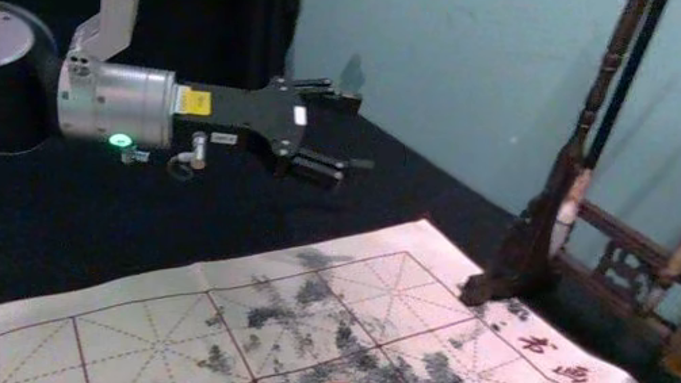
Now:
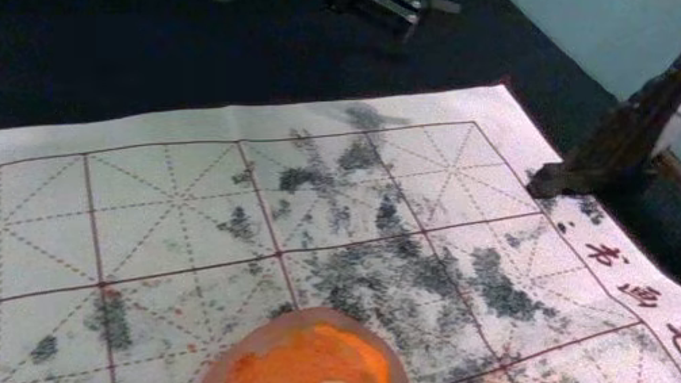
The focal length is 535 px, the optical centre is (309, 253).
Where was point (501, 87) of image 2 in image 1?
[424, 221]
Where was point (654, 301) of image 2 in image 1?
[584, 376]
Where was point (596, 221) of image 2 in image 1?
[523, 318]
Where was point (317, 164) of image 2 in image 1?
[278, 302]
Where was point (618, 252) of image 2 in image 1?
[546, 341]
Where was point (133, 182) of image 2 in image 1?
[118, 335]
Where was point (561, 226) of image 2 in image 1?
[494, 326]
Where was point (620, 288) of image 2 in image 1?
[554, 371]
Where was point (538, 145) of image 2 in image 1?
[463, 263]
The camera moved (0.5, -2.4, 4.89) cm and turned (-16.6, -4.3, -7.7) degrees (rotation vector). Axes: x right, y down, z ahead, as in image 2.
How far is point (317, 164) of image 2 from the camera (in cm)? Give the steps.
Same point in image 1: (278, 302)
Lens distortion: small
Without the rotation = (278, 302) rotated by (16.6, 4.3, 7.7) degrees = (322, 144)
Shift in y = 144 - 164 = -20 px
Pixels from centre = 144 - 253 = -109 px
Depth = (focal length * move down - pixels from centre * move ahead) / shift = (535 * (-2.4) - (-109) * 4.89) / (-20) = (-1284 - (-533.01)) / (-20) = -750.99 / (-20) = 37.5 cm
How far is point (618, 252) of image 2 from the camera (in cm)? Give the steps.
Same point in image 1: (546, 341)
Lens distortion: small
Without the rotation = (546, 341) rotated by (16.6, 4.3, 7.7) degrees = (588, 220)
Shift in y = 220 - 252 = -32 px
Pixels from centre = 220 - 253 = -33 px
Depth = (focal length * move down - pixels from centre * move ahead) / shift = (535 * (-2.4) - (-33) * 4.89) / (-32) = (-1284 - (-161.37)) / (-32) = -1122.63 / (-32) = 35.1 cm
